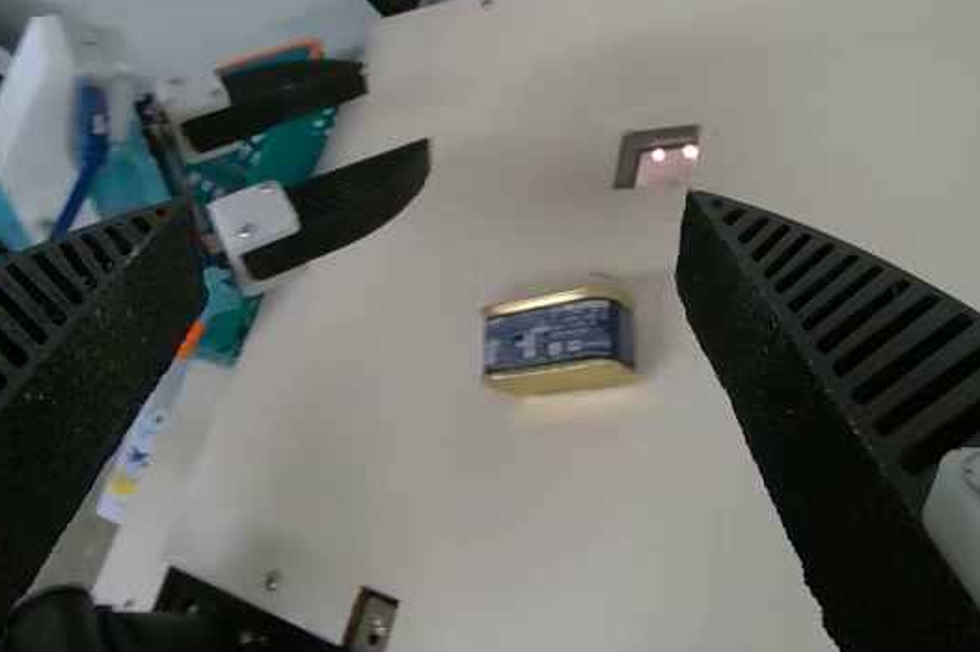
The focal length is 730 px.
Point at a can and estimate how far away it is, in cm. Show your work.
Pixel: (559, 343)
Edges: (484, 349), (632, 334)
Size in pixels = sqrt((632 - 484)^2 + (349 - 334)^2) = 149 px
Actual size ≈ 9.6 cm
Depth = focal length * actual size / size in pixels = 730 * 9.6 / 149 = 47.0 cm
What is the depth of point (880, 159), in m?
0.444
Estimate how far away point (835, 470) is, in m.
0.076
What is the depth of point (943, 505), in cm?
6.1
